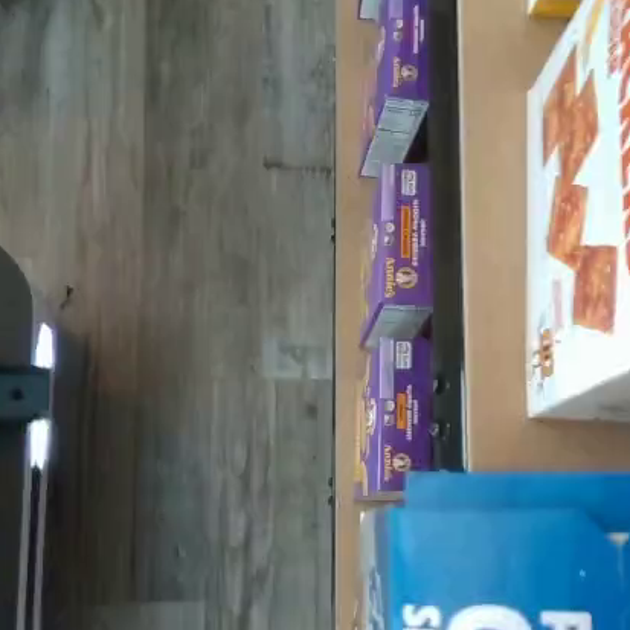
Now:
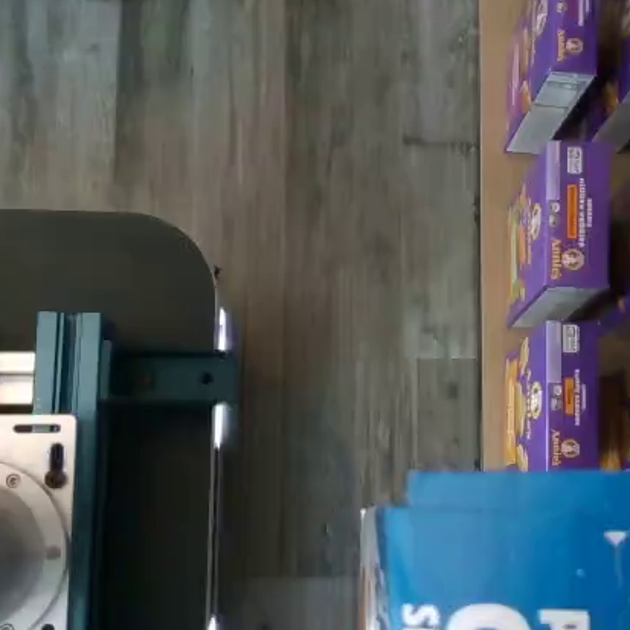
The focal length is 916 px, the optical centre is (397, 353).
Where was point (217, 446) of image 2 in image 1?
[37, 464]
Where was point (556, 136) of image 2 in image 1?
[404, 160]
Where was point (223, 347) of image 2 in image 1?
[45, 363]
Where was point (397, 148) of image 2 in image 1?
[257, 171]
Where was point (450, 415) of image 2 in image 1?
[308, 435]
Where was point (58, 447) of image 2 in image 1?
out of view
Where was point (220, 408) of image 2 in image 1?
[39, 424]
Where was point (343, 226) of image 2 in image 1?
[202, 247]
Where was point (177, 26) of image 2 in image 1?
[34, 47]
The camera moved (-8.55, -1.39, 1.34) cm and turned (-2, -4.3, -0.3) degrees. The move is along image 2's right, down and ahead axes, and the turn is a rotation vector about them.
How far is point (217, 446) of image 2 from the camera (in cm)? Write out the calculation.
In image 1: (37, 464)
Lens distortion: small
Without the rotation = (37, 464) rotated by (2, 4.3, 0.3) degrees = (115, 428)
Parallax in x = 115 - 217 = -102 px
Pixels from centre = 115 - 397 = -282 px
Depth = (focal length * move right - pixels from centre * move ahead) / parallax = (916 * (-8.55) - (-282) * 1.34) / (-102) = (-7831.8 - (-377.88)) / (-102) = -7453.92 / (-102) = 73.1 cm
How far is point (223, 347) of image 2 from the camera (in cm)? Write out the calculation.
In image 1: (45, 363)
Lens distortion: small
Without the rotation = (45, 363) rotated by (2, 4.3, 0.3) degrees = (122, 330)
Parallax in x = 122 - 223 = -101 px
Pixels from centre = 122 - 397 = -275 px
Depth = (focal length * move right - pixels from centre * move ahead) / parallax = (916 * (-8.55) - (-275) * 1.34) / (-101) = (-7831.8 - (-368.5)) / (-101) = -7463.3 / (-101) = 73.9 cm
